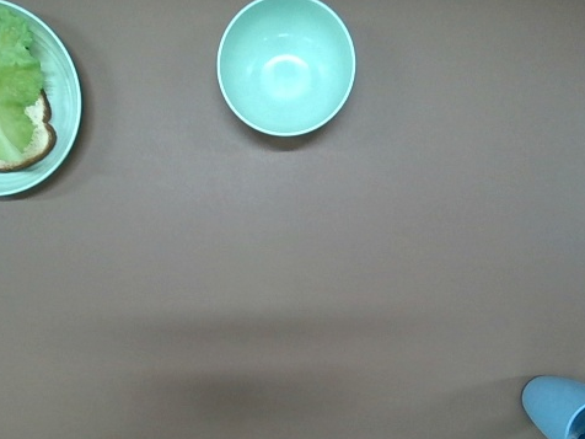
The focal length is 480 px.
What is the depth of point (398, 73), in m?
0.52
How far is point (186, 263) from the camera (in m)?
0.54
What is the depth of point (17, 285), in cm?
54.4
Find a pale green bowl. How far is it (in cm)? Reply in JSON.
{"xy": [285, 64], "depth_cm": 51.0}
